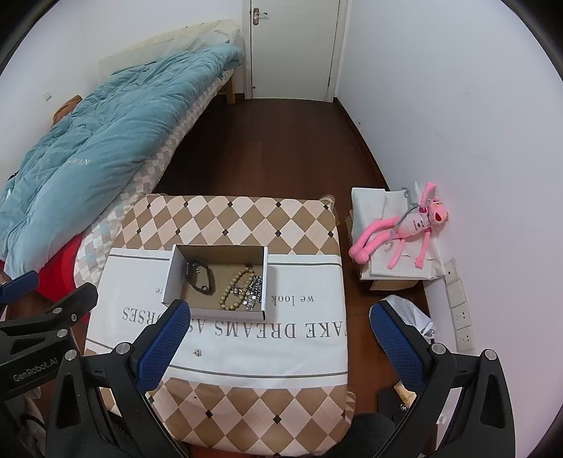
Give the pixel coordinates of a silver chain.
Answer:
(253,294)

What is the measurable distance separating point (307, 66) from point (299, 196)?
154.4cm

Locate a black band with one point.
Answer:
[201,277]

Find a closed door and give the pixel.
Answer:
[292, 49]

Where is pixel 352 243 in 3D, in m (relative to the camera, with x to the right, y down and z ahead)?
(0.310, 0.019, 0.904)

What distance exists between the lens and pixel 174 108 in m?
0.69

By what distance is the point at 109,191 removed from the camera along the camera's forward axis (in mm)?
465

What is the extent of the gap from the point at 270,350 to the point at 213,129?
5.653 ft

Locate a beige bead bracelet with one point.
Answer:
(235,291)

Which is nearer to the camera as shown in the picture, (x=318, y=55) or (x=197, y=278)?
(x=197, y=278)

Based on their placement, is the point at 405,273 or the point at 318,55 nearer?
the point at 405,273

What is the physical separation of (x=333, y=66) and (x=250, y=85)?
87.9 centimetres

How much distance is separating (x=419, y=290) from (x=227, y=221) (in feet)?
2.82

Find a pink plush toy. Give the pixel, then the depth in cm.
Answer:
(408, 226), 75.2 cm

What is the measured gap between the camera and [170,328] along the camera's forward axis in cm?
8.4

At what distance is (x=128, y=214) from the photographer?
51.2cm

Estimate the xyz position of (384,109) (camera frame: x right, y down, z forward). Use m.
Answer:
(0.637, -0.796, 1.042)

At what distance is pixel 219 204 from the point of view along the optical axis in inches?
20.96

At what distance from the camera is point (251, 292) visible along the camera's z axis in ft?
1.35

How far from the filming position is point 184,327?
0.323ft

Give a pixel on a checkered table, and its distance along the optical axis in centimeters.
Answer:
[229, 218], 51.1 centimeters

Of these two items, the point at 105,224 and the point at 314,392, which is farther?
the point at 105,224

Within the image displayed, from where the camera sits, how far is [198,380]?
314 mm
